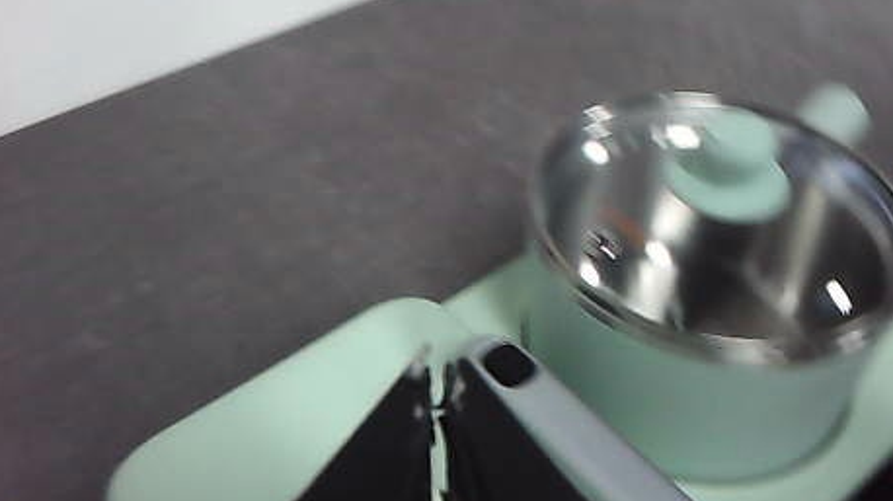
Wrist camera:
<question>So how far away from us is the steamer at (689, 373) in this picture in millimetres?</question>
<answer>337 mm</answer>
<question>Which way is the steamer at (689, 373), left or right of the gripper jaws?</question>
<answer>Right</answer>
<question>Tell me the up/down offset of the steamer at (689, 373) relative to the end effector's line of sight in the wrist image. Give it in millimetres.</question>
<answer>Down: 116 mm</answer>
